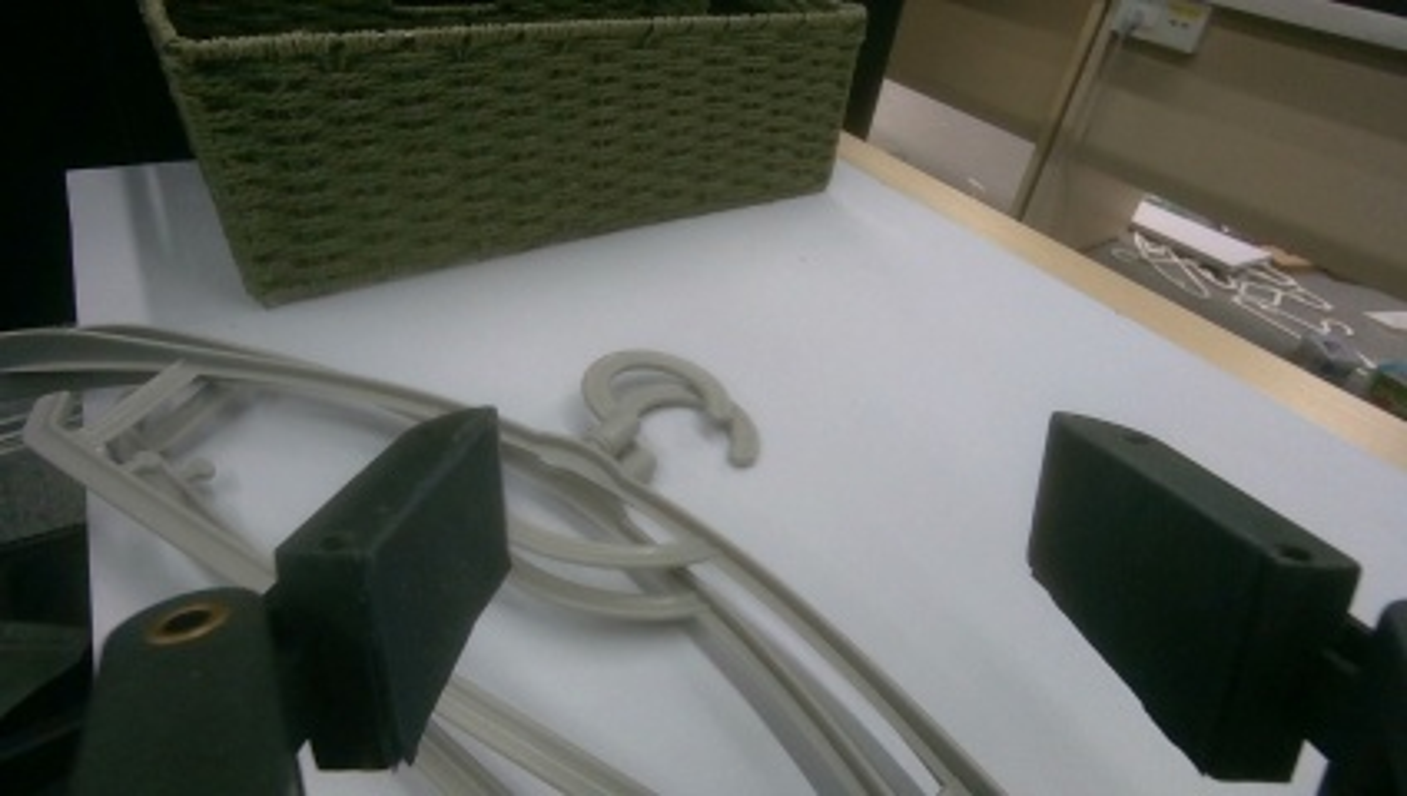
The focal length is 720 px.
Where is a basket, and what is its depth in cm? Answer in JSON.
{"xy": [499, 134], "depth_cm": 36.6}
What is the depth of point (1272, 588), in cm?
6.6
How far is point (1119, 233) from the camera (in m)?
2.185
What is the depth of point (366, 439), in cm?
28.9
